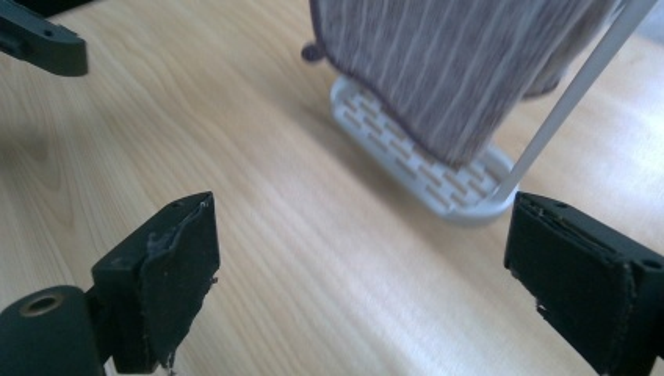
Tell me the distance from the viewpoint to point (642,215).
0.228 m.
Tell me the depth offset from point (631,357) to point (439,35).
0.105 m.
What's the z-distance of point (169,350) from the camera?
0.068 m.
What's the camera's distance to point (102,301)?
0.059 m.
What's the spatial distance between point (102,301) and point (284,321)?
0.156 m.
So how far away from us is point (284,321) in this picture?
0.203 m.
